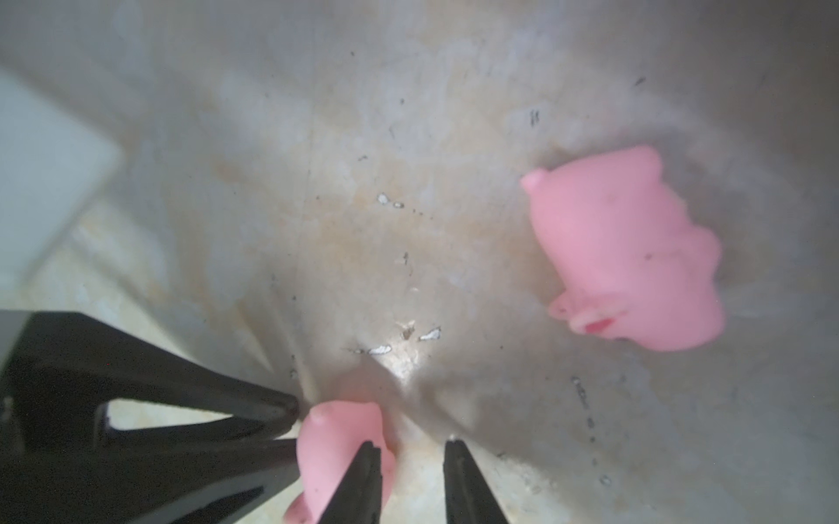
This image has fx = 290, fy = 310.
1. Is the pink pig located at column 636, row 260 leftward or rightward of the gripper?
Hmm, right.
